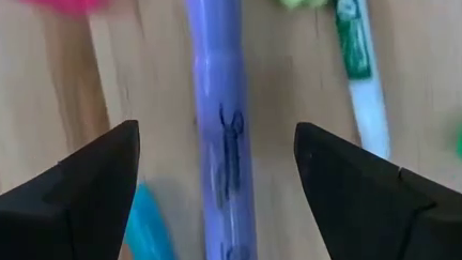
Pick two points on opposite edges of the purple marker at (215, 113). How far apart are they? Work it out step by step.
Physical size ~ 1.6 cm
Endpoints: (197, 115), (245, 112)
Apparent size = sqrt((245 - 197)**2 + (115 - 112)**2) = 48 px
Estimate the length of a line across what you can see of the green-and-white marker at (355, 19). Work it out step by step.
Physical size ~ 1.0 cm
Endpoints: (337, 23), (367, 17)
Apparent size = sqrt((367 - 337)**2 + (23 - 17)**2) = 31 px
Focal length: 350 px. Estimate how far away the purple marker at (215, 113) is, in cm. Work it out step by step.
Distance = focal length * physical size / apparent size = 350 * 1.6 / 48 = 11.7 cm
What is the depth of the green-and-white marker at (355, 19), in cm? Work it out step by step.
Distance = focal length * physical size / apparent size = 350 * 1.0 / 31 = 11.3 cm
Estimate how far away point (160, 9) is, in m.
0.121
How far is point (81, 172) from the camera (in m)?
0.070
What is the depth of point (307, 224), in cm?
13.4
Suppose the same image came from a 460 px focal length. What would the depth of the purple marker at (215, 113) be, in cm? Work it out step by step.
Distance = focal length * physical size / apparent size = 460 * 1.6 / 48 = 15.3 cm
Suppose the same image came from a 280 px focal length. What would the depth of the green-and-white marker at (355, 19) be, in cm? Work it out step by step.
Distance = focal length * physical size / apparent size = 280 * 1.0 / 31 = 9.0 cm
